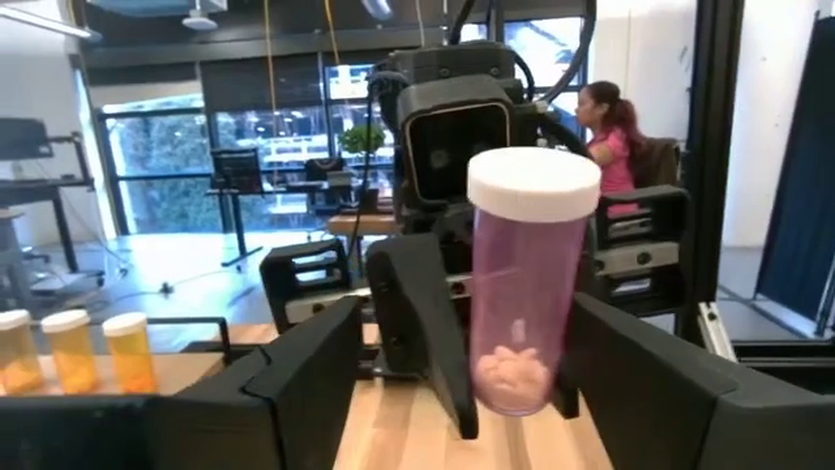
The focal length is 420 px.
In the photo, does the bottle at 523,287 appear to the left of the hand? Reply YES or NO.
NO
